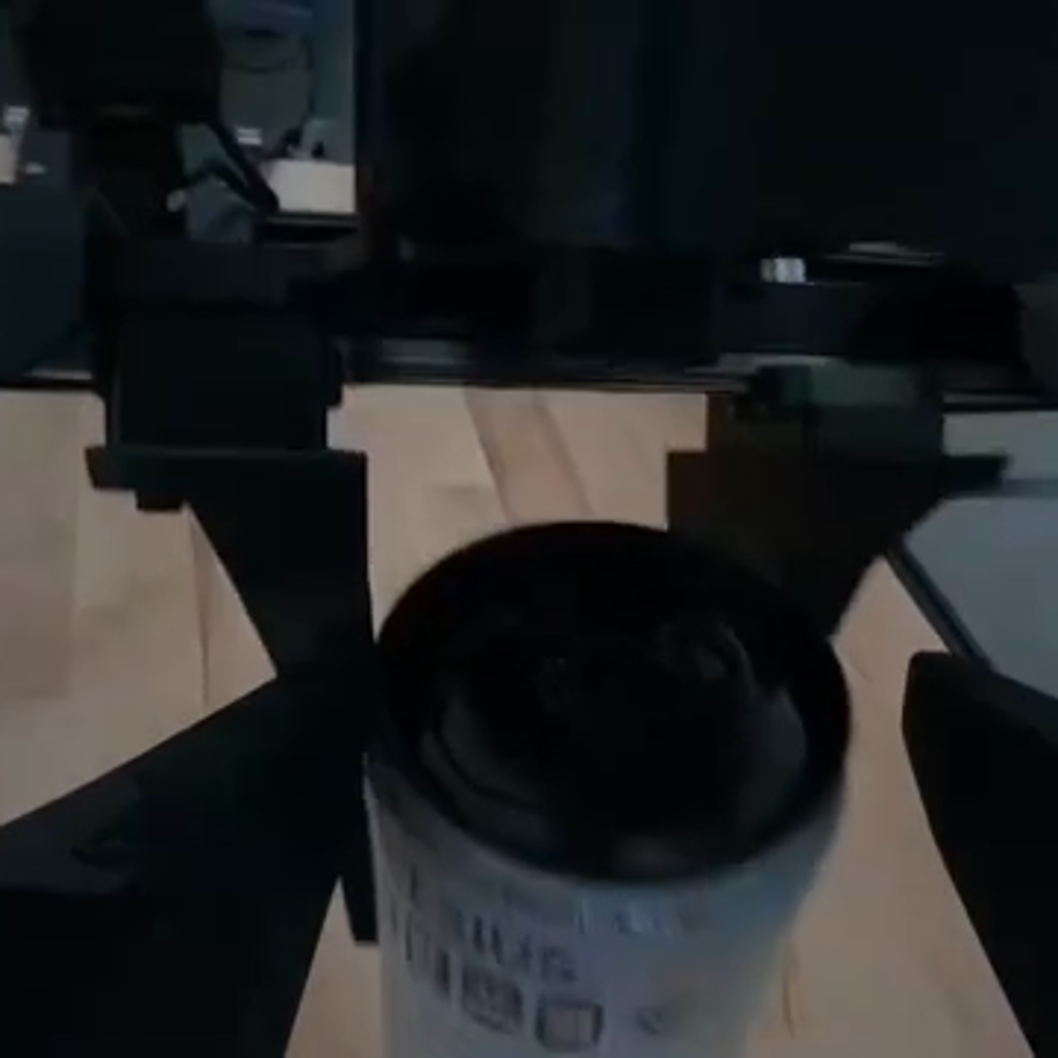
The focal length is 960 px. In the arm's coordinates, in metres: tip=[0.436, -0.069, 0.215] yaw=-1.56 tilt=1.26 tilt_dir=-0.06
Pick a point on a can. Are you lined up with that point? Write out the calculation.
Can: at (539, 721)
Spot straight below the gripper: (661, 704)
Gap right in the image ≈ -0.014 m
Gap up in the image ≈ -0.009 m
Image right, in the arm's axes = (cos(yaw), sin(yaw)) = (cos(-1.56), sin(-1.56)) = (0.011, -1.000)
Image up, in the arm's axes = (-sin(yaw), cos(yaw)) = (1.000, 0.011)
Move = gap right × image right + gap up × image up = -0.014 × (0.011, -1.000) + (-0.009) × (1.000, 0.011) = (-0.009, 0.014) m
New position = tip + move = (0.436, -0.069) + (-0.009, 0.014) = (0.427, -0.055) m
Distance to move = √((-0.009)² + 0.014²) = 0.017 m
Lined up (within 0.02 m)? 0.017 < 0.02, so yes
